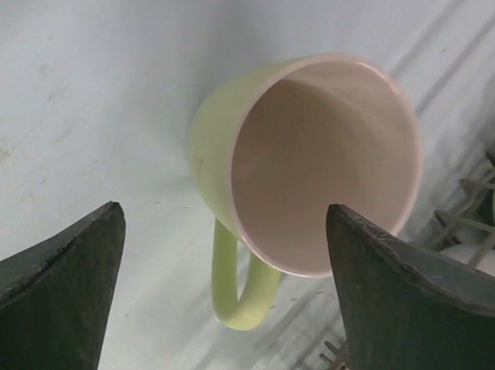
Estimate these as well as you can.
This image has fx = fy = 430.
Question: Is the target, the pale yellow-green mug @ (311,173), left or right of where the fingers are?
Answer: Right

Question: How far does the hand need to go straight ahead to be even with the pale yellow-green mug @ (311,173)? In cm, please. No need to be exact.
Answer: 5 cm

